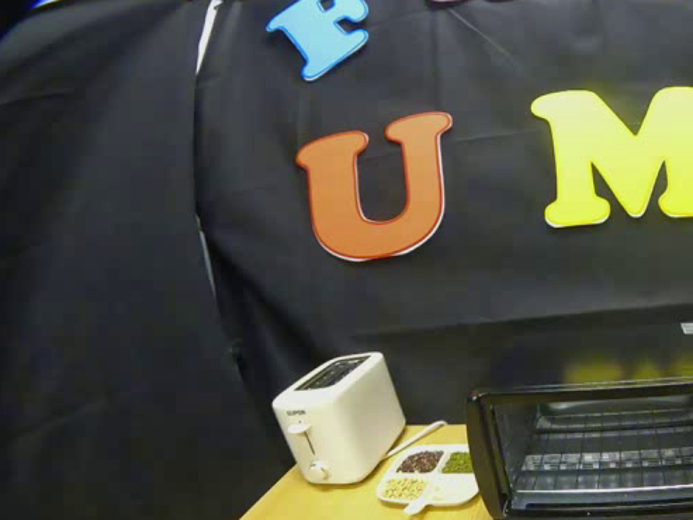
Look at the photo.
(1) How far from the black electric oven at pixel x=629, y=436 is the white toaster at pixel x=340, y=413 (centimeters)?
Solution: 36.9 cm
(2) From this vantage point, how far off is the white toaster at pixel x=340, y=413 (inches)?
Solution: 21.9 in
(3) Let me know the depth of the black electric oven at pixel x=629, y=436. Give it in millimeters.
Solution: 406 mm
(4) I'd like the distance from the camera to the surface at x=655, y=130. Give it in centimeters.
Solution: 58.6 cm
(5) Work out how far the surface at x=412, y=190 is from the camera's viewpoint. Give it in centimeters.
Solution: 76.1 cm
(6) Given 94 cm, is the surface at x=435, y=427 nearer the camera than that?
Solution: yes
